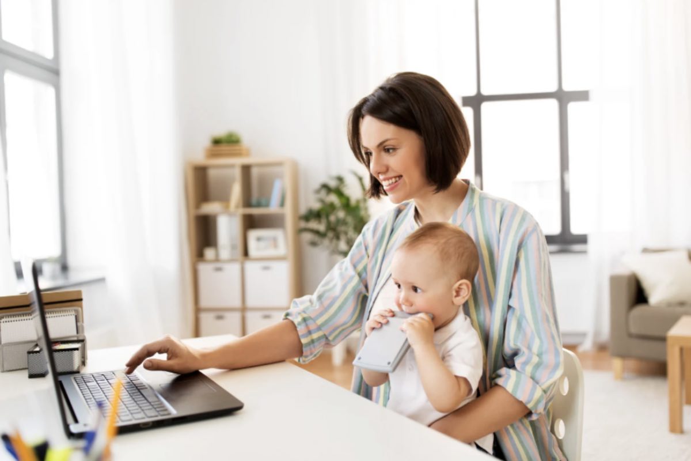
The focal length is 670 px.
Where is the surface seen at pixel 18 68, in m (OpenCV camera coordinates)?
(-1.68, -0.83, 3.46)

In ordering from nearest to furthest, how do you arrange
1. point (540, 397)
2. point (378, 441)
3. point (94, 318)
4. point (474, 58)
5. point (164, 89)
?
point (378, 441) < point (540, 397) < point (94, 318) < point (164, 89) < point (474, 58)

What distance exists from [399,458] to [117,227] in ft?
10.4

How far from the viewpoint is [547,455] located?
4.35ft

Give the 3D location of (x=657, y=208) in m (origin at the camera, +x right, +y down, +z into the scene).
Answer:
(2.26, -0.16, 4.88)

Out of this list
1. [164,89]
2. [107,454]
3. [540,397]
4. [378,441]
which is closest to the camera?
[107,454]

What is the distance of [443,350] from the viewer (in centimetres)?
126

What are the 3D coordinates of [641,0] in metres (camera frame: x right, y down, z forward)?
(2.13, -1.66, 4.85)

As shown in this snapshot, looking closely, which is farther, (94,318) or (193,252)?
(193,252)

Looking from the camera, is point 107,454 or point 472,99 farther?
point 472,99

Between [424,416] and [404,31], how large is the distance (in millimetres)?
4242

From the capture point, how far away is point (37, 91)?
3482 mm

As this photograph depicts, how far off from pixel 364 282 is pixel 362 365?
45 centimetres

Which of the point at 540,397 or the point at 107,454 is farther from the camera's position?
the point at 540,397

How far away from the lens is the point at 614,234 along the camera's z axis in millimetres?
4980

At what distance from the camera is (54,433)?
102 centimetres

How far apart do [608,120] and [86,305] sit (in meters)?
3.82

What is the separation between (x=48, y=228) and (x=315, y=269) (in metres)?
2.13

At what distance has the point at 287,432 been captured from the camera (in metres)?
1.01

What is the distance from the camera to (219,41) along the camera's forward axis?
5.26 metres

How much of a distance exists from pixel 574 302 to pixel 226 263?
104 inches

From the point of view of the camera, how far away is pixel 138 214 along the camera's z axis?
156 inches

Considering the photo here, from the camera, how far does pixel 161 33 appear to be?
4.46 metres
